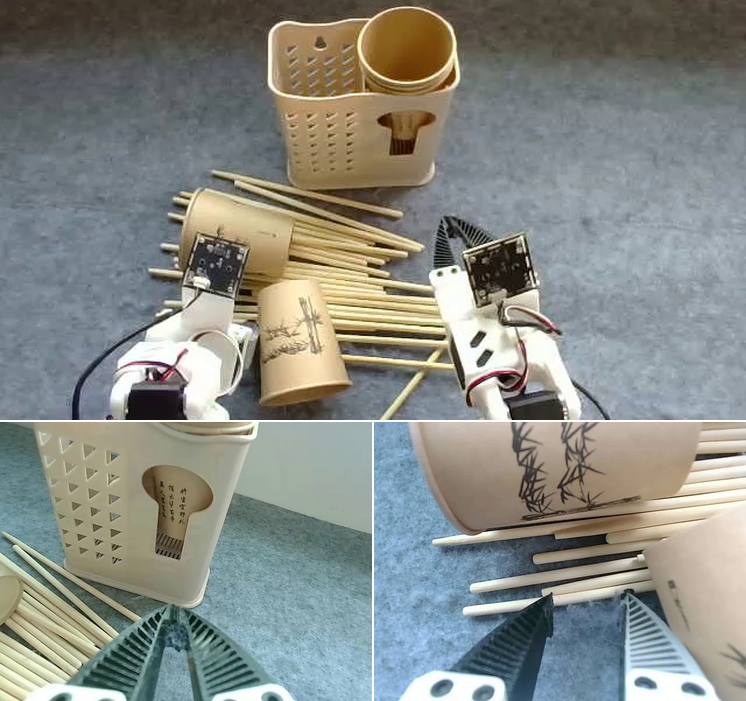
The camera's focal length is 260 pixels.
The point at (513, 465) and the point at (576, 550) differ in depth, and the closer of them is the point at (513, 465).
The Euclidean distance from the chopsticks at (565, 574) to the point at (551, 499) measures 5 cm.
Along the camera's viewing axis, the chopsticks at (565, 574) is 14 cm out.
The camera is separated from the point at (606, 642) by 13 cm.
